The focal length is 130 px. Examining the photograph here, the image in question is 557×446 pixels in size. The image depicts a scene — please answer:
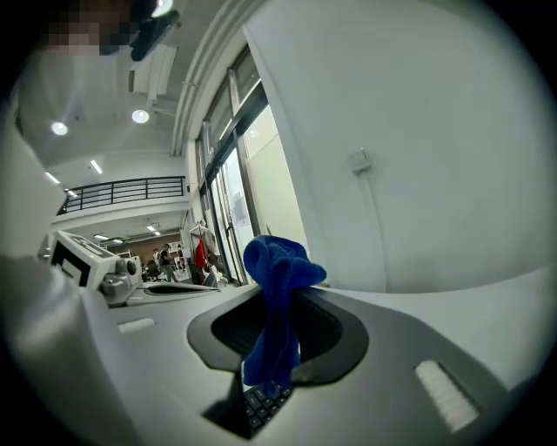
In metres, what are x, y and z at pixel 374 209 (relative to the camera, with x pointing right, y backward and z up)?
(0.386, -0.474, 0.036)

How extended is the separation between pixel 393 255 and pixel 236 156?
220.0 cm

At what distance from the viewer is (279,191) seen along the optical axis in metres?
1.353

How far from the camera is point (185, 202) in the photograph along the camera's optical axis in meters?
4.073

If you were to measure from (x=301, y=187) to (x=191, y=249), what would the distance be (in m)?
2.910

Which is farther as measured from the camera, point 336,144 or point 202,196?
point 202,196

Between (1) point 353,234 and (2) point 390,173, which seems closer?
(2) point 390,173

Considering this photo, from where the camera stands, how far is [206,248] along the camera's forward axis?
8.754ft

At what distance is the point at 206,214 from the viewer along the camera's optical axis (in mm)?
3482

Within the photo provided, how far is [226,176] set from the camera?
223.1 centimetres

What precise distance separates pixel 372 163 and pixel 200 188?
425.9 cm

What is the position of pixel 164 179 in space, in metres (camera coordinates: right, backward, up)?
(-4.238, -3.757, 1.425)

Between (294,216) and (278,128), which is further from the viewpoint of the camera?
(294,216)

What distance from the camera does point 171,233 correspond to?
3.970m

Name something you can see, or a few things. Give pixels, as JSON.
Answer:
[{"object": "blue cloth", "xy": [276, 260]}, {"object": "keyboard", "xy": [261, 402]}]

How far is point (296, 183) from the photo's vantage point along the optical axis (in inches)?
28.21

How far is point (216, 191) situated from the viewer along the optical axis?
2.691 metres

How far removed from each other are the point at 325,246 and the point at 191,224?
4261 millimetres
